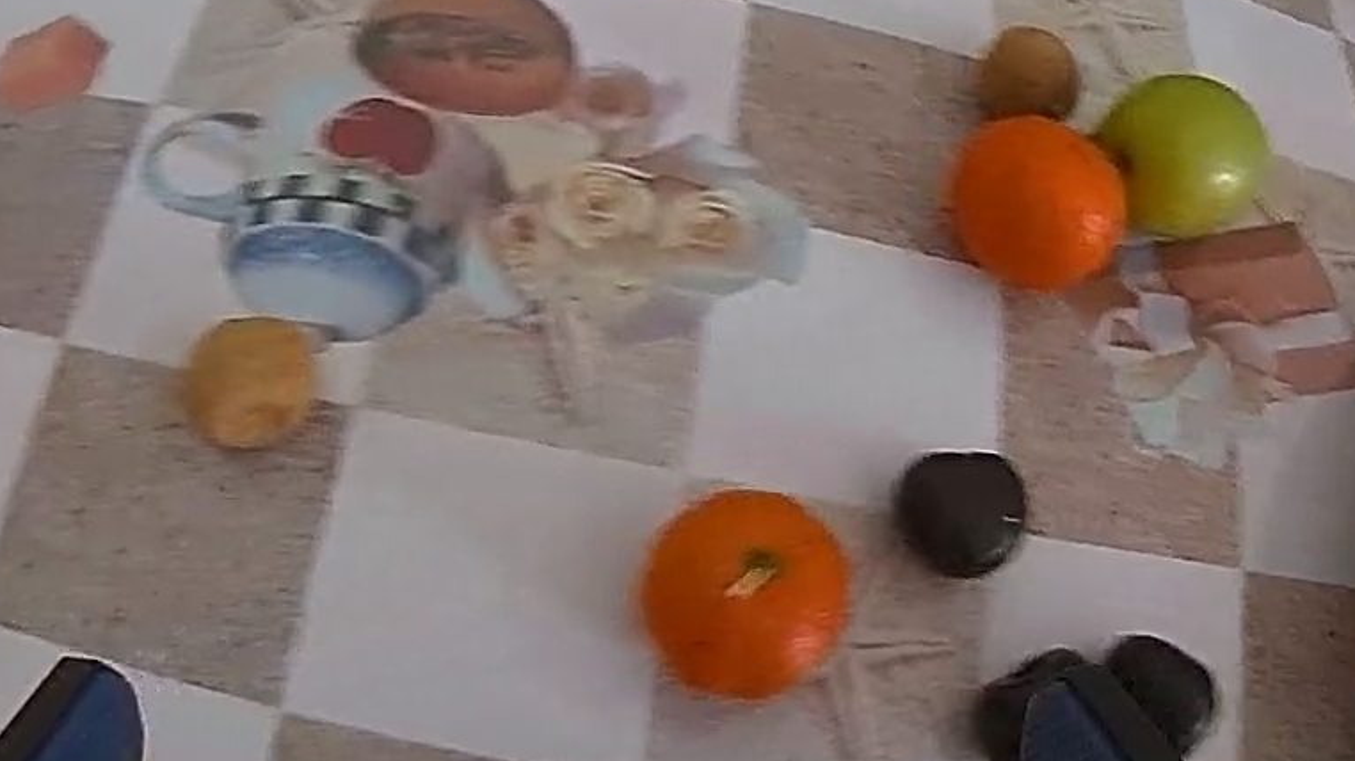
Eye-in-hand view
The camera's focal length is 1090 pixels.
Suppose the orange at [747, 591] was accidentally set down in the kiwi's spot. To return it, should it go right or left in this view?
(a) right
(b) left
(a) right
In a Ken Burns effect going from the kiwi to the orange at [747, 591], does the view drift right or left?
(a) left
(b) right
(b) right
